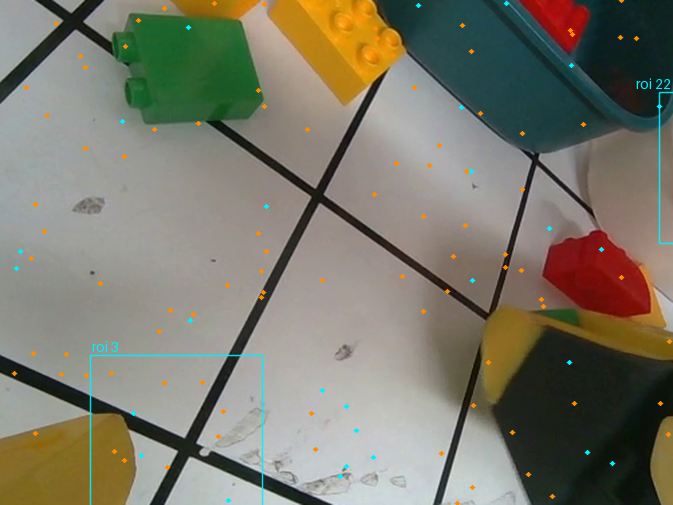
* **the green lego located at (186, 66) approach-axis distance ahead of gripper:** 11.3 cm
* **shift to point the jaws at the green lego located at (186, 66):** left 6.7 cm and up 4.9 cm
